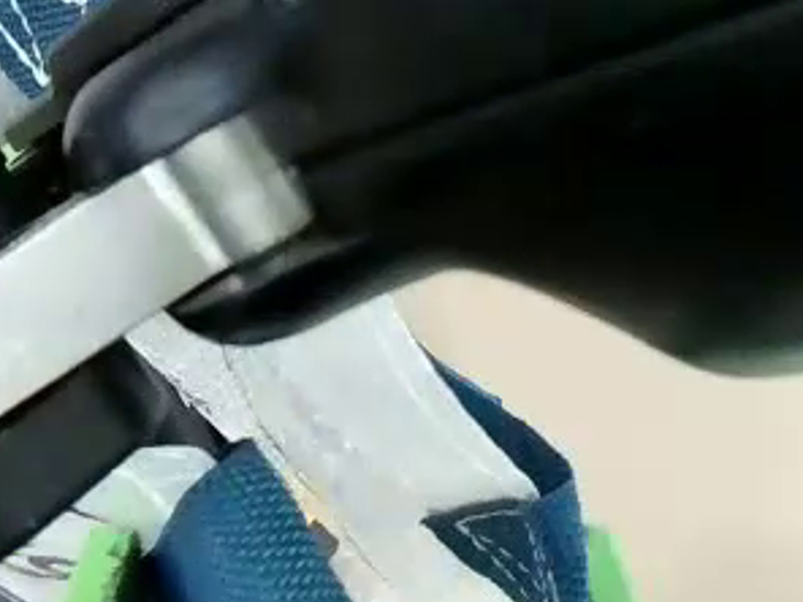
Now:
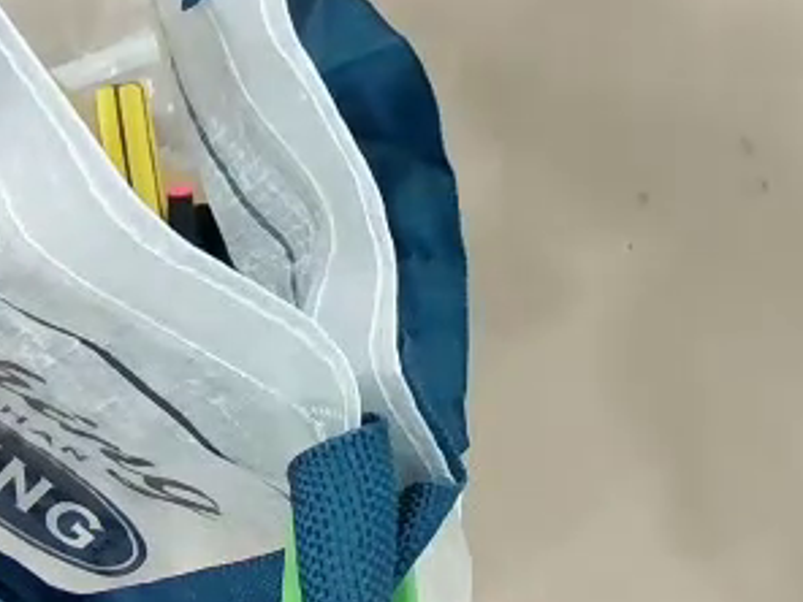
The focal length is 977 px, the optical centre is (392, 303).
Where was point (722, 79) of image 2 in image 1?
hidden
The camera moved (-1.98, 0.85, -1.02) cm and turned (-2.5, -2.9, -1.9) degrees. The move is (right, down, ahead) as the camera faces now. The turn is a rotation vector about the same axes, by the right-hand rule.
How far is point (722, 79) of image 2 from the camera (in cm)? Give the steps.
Match in image 1: hidden, so can't triangulate
Depth ≈ 49.5 cm
